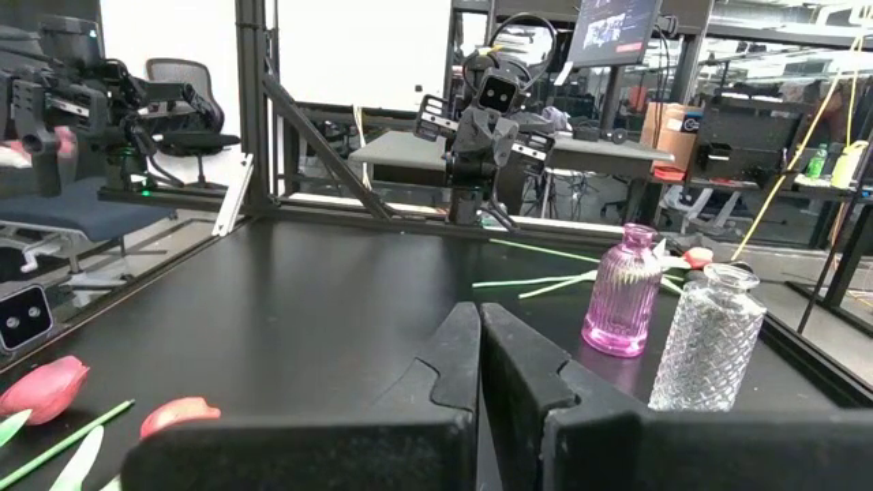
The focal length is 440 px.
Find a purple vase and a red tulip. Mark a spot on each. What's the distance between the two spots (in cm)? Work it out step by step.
Purple vase: pixel (629, 272), depth ~ 43.2 cm
Red tulip: pixel (44, 393), depth ~ 29.0 cm
Gap across the image ~ 45.2 cm
Depth gap = 43.2 - 29.0 = 14.2 cm
Straight-line distance = sqrt(gap across the image**2 + depth gap**2) = sqrt(45.2**2 + 14.2**2) = 47.4 cm
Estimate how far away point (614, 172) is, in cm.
106.5
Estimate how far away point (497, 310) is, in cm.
10.0
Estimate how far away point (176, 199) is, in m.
0.767
